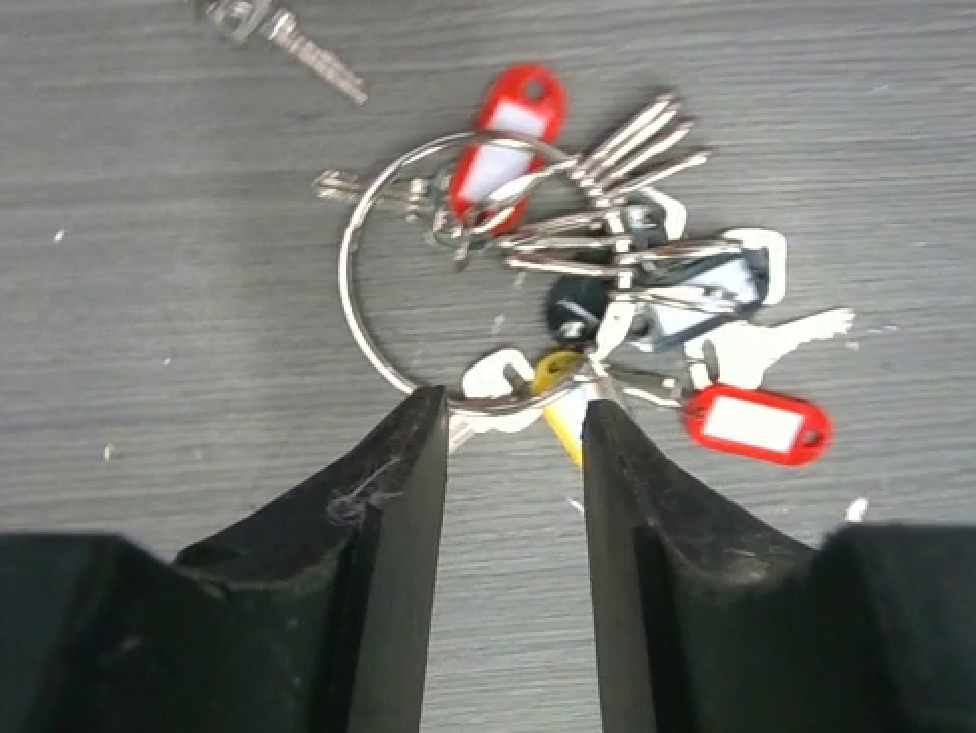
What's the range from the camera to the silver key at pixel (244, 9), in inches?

8.3

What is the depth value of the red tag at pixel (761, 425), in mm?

248

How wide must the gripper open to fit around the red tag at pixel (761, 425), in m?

0.021

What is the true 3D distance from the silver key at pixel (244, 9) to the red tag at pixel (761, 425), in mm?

194

